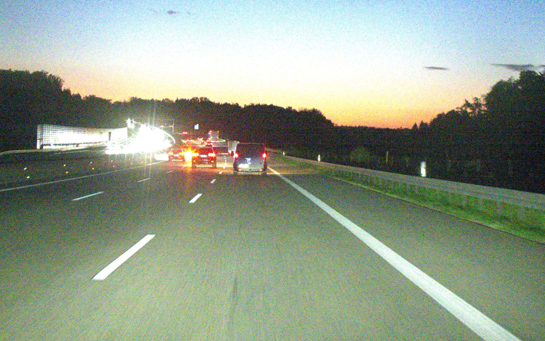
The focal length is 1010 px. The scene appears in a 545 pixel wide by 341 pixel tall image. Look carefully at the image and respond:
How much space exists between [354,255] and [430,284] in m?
3.28

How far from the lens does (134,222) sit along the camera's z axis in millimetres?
21101

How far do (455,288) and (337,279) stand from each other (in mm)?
1454

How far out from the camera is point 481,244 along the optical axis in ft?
56.6

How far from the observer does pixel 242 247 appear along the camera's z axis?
16103mm

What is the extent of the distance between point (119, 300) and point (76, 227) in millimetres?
9517

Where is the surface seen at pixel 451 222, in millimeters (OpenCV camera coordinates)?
(4039, 1168, 22748)

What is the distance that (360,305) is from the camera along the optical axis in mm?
10172

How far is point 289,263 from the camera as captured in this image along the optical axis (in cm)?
1395

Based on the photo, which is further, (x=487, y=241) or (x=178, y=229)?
(x=178, y=229)

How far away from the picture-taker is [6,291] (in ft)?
35.7

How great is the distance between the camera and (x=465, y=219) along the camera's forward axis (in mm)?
23933

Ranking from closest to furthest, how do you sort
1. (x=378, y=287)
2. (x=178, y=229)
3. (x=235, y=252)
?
1. (x=378, y=287)
2. (x=235, y=252)
3. (x=178, y=229)

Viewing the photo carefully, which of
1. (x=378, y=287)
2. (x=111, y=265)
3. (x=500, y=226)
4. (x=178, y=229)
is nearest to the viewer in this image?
(x=378, y=287)

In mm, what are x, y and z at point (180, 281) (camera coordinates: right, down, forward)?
(-1092, 1310, 11951)

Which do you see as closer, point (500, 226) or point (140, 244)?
point (140, 244)

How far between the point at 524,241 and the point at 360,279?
665cm

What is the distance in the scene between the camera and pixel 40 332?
8.44 metres

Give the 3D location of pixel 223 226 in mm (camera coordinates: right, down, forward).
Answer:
(-991, 1139, 20547)

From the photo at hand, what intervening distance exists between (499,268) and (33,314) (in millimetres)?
6941

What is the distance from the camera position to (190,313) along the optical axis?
956 centimetres

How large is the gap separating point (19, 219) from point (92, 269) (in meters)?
9.04

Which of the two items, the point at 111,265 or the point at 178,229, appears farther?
the point at 178,229
